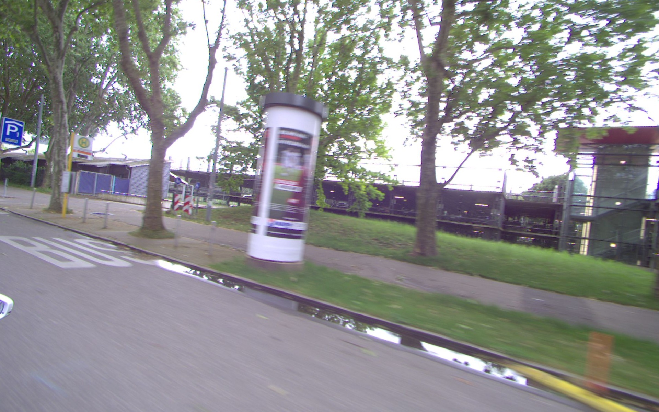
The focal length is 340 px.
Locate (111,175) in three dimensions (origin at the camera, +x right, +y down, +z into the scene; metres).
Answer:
(-24.51, -4.28, 37.84)

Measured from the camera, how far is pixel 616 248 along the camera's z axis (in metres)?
25.1

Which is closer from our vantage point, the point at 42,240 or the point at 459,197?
the point at 42,240

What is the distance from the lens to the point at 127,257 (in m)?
8.09

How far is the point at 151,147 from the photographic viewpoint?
11.8m

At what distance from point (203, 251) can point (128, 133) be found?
130 feet

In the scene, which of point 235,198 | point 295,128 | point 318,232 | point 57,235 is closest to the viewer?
point 295,128

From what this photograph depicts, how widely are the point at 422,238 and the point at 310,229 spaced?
7.30 metres

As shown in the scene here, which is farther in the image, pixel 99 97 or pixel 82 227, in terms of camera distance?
pixel 99 97

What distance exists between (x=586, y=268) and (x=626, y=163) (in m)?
16.4

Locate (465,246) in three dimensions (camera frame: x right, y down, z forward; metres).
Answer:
(6.53, 1.46, 16.44)

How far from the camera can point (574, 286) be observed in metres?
10.6

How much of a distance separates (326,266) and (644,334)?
6851 mm

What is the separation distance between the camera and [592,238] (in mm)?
24675

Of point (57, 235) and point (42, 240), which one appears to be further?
point (57, 235)

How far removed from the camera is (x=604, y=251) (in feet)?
83.5

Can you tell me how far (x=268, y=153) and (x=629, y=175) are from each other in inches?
1079

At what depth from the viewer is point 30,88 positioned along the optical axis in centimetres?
4378

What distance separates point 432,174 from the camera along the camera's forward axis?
13.5 meters

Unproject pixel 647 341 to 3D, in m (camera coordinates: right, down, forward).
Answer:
(5.31, 2.03, 5.67)

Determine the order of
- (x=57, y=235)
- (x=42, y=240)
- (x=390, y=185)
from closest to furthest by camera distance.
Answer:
(x=42, y=240), (x=57, y=235), (x=390, y=185)

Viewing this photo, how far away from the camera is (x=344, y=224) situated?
814 inches

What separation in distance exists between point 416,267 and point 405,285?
3.41 m
